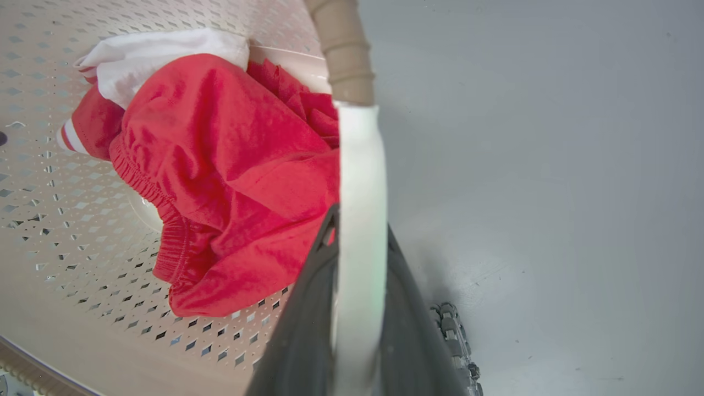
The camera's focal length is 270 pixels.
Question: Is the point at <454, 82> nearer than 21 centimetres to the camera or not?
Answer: No.

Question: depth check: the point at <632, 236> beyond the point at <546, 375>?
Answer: No.

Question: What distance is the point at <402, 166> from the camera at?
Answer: Roughly 47.4 centimetres from the viewpoint.

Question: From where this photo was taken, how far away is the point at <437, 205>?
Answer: The camera is 47.5 centimetres from the point at <437, 205>.

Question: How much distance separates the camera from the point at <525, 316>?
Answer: The camera is 48.0 centimetres from the point at <525, 316>.

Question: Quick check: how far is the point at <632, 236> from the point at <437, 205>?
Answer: Just about 31.5 centimetres.

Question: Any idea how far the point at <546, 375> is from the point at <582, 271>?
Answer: Best guess: 21.6 centimetres.

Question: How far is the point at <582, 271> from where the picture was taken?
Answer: The depth is 44.6 centimetres.

